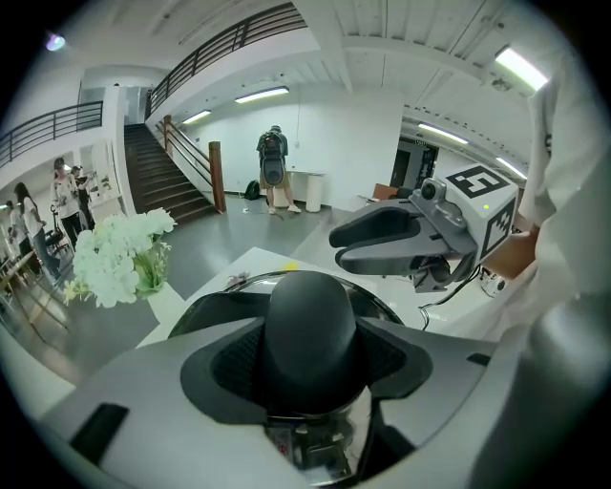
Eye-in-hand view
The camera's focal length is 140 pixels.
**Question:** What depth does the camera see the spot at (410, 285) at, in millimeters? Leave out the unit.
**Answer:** 1650

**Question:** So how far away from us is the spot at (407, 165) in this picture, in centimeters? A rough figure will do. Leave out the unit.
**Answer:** 453

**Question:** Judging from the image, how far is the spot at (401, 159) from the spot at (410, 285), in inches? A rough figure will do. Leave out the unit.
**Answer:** 210

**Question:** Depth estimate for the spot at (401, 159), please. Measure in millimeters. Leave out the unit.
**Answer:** 4528

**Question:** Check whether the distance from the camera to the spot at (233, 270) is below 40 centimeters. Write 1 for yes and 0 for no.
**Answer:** 0

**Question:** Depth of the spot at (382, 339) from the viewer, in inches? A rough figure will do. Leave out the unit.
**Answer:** 3

